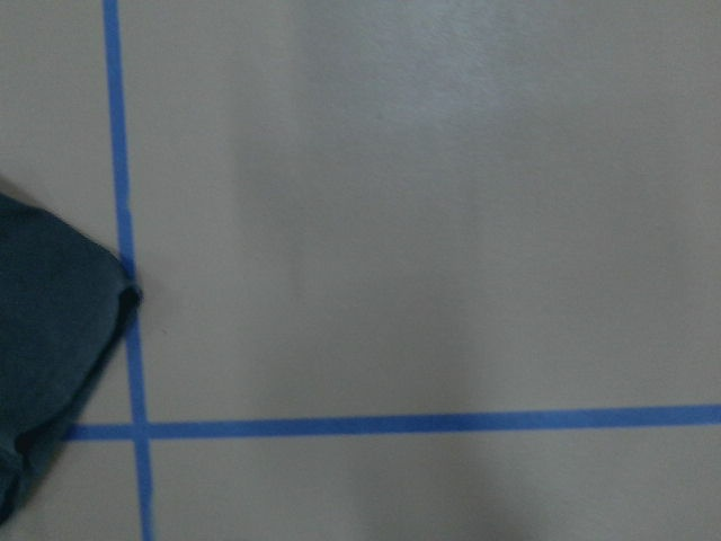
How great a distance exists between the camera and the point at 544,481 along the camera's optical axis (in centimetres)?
26.8

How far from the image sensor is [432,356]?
0.278m

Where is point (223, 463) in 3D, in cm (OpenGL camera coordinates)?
(-7.9, -11.1, -29.8)

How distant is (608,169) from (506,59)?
0.254 feet

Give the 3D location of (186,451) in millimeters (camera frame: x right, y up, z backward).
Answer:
(-102, -106, -301)

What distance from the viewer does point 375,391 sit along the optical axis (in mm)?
283

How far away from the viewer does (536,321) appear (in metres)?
0.268

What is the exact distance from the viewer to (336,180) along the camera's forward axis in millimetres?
286

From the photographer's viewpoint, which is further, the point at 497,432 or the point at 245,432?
the point at 245,432

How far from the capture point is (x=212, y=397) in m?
0.299

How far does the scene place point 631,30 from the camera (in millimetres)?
261

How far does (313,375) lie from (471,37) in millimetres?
200

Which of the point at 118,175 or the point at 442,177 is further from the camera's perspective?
the point at 118,175

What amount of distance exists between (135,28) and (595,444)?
0.344m

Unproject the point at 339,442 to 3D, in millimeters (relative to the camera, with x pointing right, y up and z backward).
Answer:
(-12, -95, -286)

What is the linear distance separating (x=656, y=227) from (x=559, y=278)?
5.3cm

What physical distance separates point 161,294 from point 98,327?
4.3 cm

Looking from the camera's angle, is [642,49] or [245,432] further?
[245,432]

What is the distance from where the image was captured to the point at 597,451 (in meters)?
0.264

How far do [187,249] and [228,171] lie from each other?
0.051m

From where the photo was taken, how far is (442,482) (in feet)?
0.909
